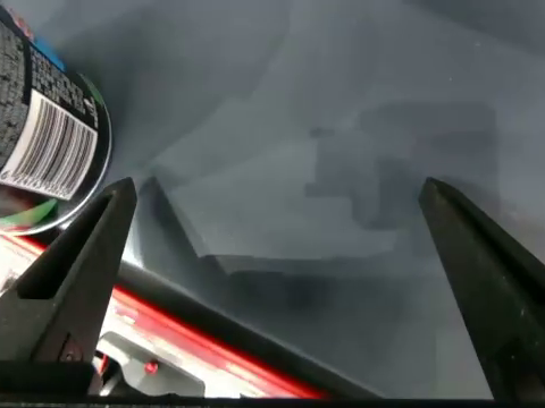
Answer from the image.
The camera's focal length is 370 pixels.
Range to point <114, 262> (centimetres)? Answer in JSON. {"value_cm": 10.4}
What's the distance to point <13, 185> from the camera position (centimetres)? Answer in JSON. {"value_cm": 9.6}
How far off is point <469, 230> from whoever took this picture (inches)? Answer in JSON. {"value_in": 3.9}
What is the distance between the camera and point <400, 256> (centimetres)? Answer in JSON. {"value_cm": 13.4}
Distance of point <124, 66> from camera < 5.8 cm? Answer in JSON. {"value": false}
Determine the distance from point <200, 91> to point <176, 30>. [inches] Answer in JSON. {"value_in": 1.1}
